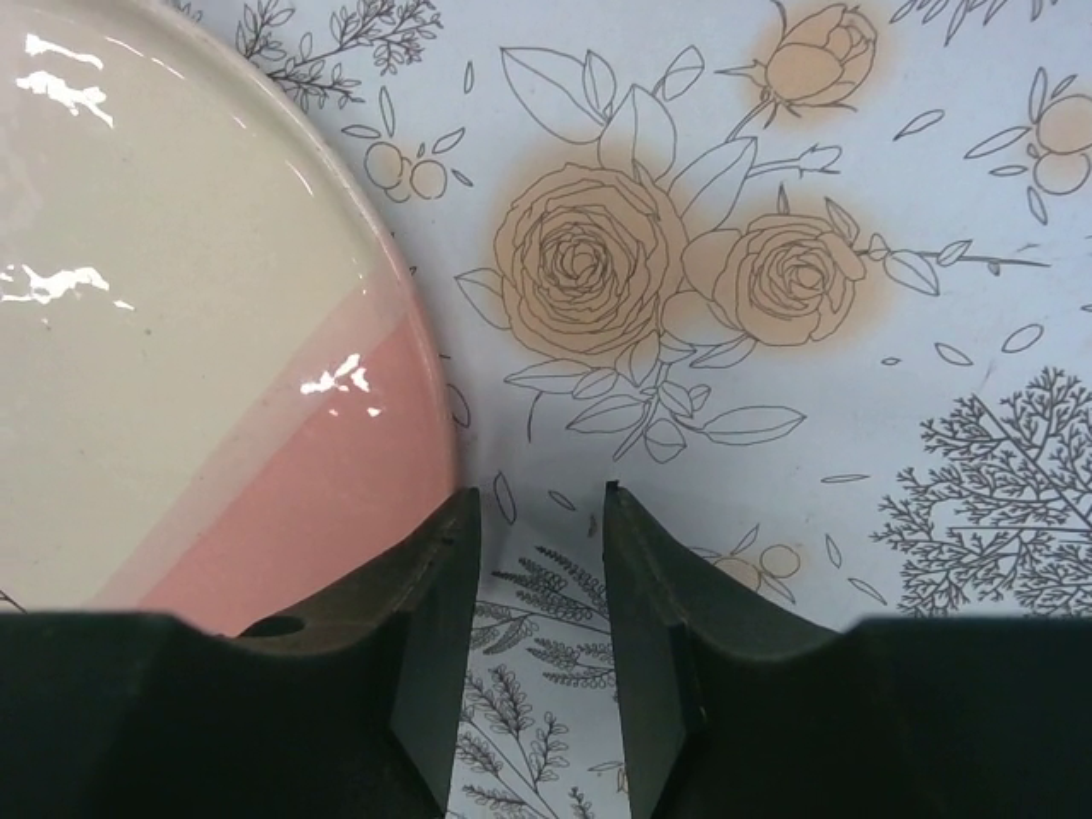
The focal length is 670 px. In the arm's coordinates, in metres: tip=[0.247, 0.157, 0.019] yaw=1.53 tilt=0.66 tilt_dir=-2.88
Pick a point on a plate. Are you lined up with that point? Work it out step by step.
Plate: at (226, 422)
Where the gripper would land if lowered straight down: (547, 493)
Offset right in the image ≈ -0.078 m
Offset up in the image ≈ 0.015 m
Image right, in the arm's axes = (cos(yaw), sin(yaw)) = (cos(1.53), sin(1.53)) = (0.041, 0.999)
Image up, in the arm's axes = (-sin(yaw), cos(yaw)) = (-0.999, 0.041)
Move = offset right × image right + offset up × image up = -0.078 × (0.041, 0.999) + 0.015 × (-0.999, 0.041) = (-0.018, -0.077) m
New position = tip + move = (0.247, 0.157) + (-0.018, -0.077) = (0.229, 0.080) m
Distance to move = √((-0.018)² + (-0.077)²) = 0.079 m
Lined up (within 0.02 m)? 0.079 ≥ 0.02, so no
